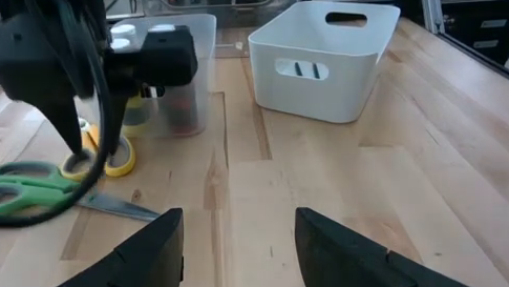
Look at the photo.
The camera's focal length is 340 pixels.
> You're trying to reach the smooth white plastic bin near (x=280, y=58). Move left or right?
right
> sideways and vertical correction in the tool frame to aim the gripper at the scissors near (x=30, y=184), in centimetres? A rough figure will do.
left: 18 centimetres; down: 8 centimetres
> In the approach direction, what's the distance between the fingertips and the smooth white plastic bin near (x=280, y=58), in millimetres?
276 millimetres
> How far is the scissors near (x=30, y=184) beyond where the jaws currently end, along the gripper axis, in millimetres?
198 millimetres
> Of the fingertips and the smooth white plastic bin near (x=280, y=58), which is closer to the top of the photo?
the smooth white plastic bin near (x=280, y=58)
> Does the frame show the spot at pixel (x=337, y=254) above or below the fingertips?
below
